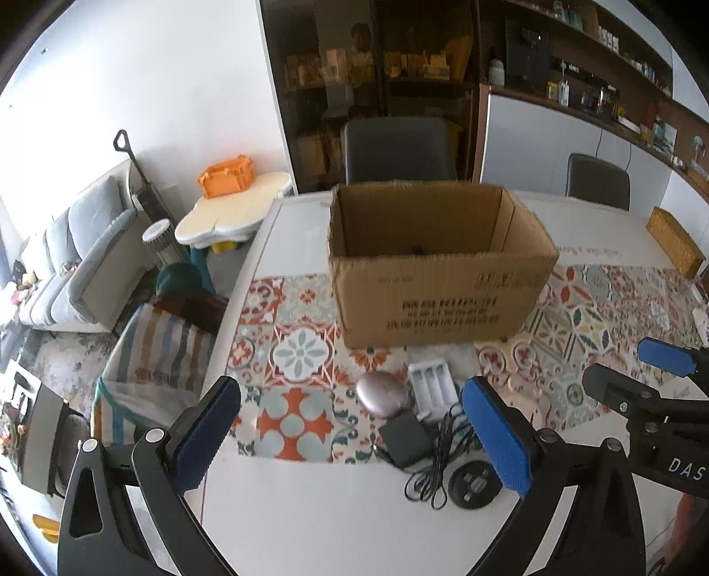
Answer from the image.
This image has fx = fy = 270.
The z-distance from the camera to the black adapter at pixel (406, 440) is 24 centimetres.
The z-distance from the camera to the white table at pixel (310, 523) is 21 centimetres.
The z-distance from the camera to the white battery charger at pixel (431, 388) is 29 centimetres.
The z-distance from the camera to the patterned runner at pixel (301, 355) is 35 centimetres.
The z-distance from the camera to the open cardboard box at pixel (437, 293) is 25 centimetres.
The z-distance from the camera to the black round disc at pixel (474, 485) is 20 centimetres.
